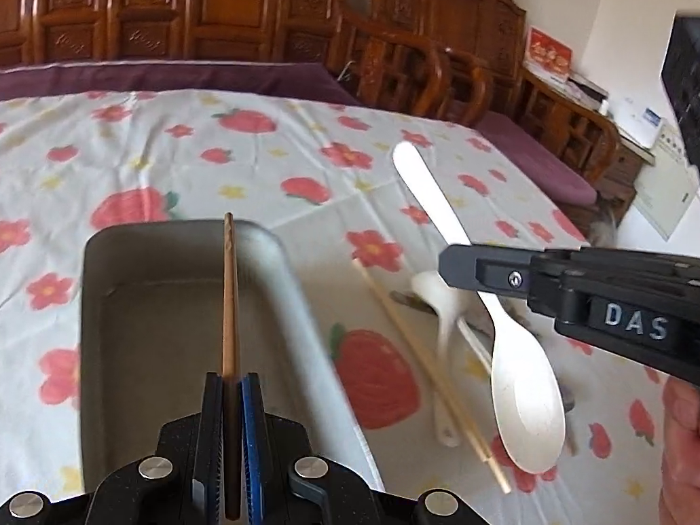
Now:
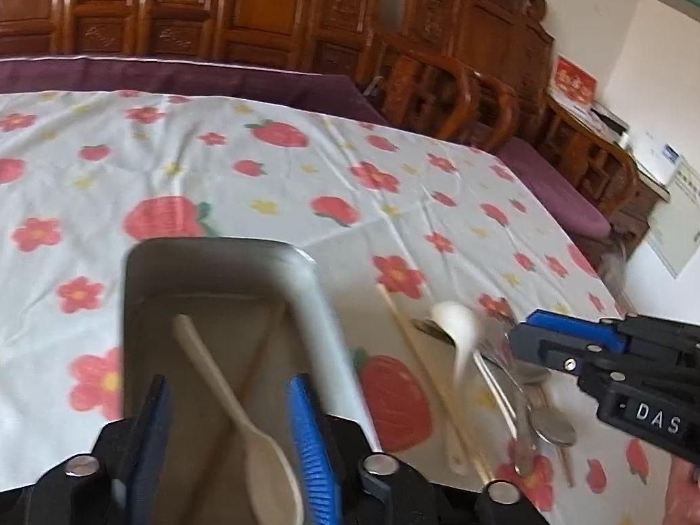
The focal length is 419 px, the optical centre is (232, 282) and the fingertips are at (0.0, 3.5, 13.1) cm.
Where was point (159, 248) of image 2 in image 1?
[119, 237]
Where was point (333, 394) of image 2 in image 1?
[308, 372]
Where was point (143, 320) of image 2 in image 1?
[111, 311]
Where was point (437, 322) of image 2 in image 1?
[417, 293]
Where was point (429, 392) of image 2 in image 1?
[413, 365]
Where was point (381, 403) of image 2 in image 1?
[363, 378]
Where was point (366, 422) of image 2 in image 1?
[342, 402]
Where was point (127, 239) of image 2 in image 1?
[93, 232]
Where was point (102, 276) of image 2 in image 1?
[70, 271]
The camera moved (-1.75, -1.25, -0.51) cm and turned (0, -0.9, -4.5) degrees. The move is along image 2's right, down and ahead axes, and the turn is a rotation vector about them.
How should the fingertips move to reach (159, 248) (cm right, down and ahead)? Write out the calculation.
In image 1: (119, 237)
Lens distortion: too large to triangulate
Depth ≈ 26.1 cm
Right of the camera = (x − centre x) × depth ÷ focal length = (159 − 232) × 26.1 ÷ 419 = -4.5 cm
Down from the camera = (y − centre y) × depth ÷ focal length = (248 − 282) × 26.1 ÷ 419 = -2.1 cm
From the fingertips = (right, down, depth) − fingertips = (-4.5, -2.1, 26.1) − (0.0, 3.5, 13.1) = (-4.5, -5.6, 13.0) cm
Would the fingertips close on that exact spot? no
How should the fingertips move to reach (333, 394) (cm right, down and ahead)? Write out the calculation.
In image 1: (308, 372)
Lens distortion: too large to triangulate
Depth ≈ 23.1 cm
Right of the camera ≈ 5.9 cm
Down from the camera ≈ 6.5 cm
From the fingertips = (right, down, depth) − fingertips = (5.9, 6.5, 23.1) − (0.0, 3.5, 13.1) = (5.9, 3.0, 10.0) cm
Would the fingertips close on that exact spot? no
